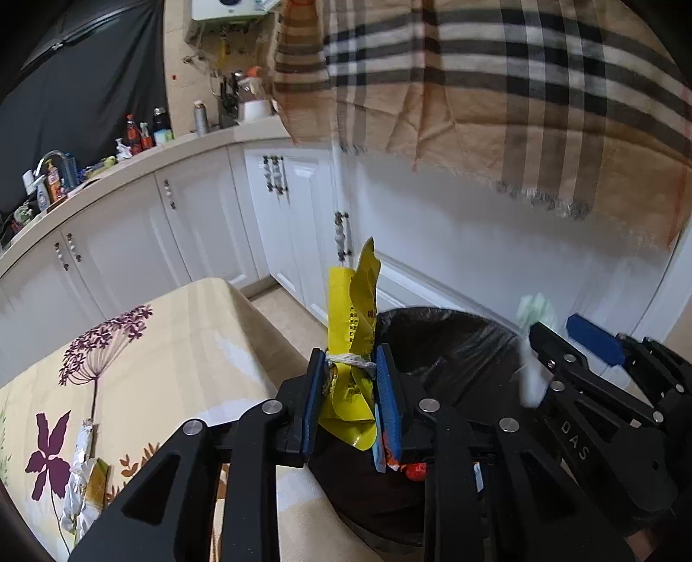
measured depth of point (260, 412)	7.2 centimetres.
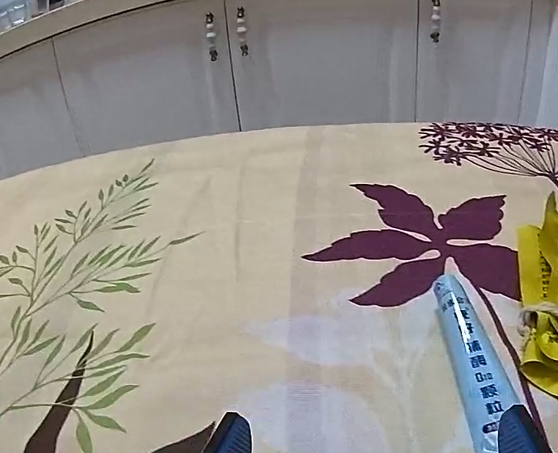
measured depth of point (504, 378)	14.0 centimetres.
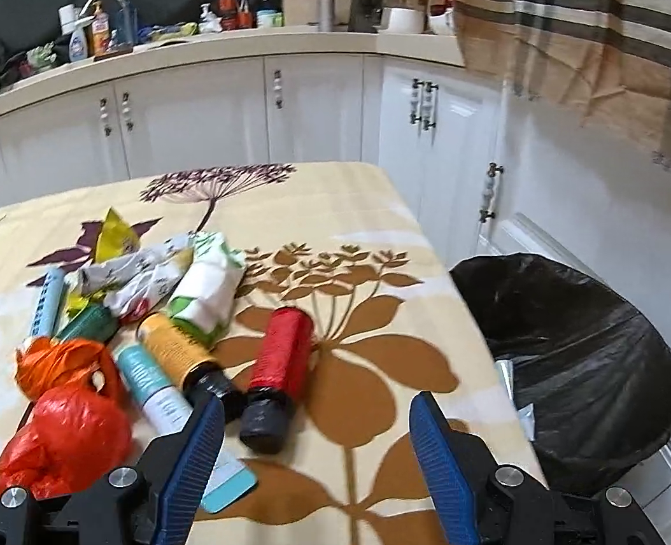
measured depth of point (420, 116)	89.5 centimetres.
